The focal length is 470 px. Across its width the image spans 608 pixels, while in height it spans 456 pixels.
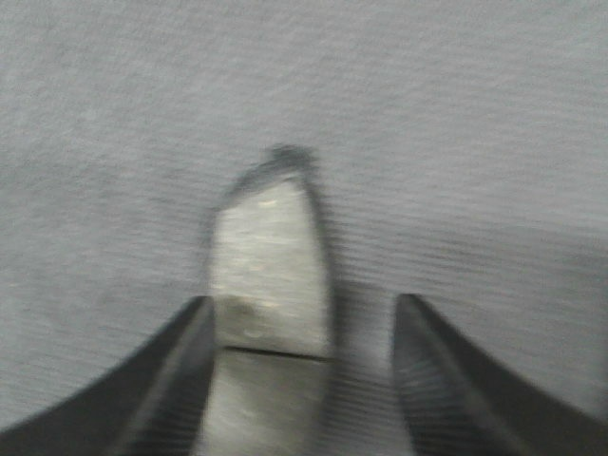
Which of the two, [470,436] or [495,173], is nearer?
[470,436]

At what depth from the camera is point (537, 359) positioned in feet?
0.48

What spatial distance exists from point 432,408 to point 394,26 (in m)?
0.10

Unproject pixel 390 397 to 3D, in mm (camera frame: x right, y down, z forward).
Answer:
(29, 60, 153)

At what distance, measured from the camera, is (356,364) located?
0.15m

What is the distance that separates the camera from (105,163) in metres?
0.15

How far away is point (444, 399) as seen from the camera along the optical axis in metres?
0.08

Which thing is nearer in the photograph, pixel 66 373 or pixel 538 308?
pixel 538 308

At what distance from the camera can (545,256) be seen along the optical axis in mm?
139

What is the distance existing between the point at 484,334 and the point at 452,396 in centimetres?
7.3

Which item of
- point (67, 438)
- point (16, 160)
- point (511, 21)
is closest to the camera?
point (67, 438)

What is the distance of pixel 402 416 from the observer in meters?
0.15

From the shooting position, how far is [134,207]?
154mm

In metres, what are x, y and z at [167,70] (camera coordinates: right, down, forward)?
(-0.041, -0.043, 0.144)

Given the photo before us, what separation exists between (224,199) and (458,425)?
96 mm

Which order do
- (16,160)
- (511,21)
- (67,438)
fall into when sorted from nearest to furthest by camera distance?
1. (67,438)
2. (511,21)
3. (16,160)

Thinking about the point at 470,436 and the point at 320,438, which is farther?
the point at 320,438

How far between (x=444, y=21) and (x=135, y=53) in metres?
0.09

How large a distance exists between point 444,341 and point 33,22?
150 mm

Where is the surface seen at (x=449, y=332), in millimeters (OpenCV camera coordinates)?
(30, 25, 97)

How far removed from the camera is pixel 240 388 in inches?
5.54

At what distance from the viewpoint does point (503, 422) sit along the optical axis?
6.7cm

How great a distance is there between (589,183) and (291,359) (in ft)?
0.33
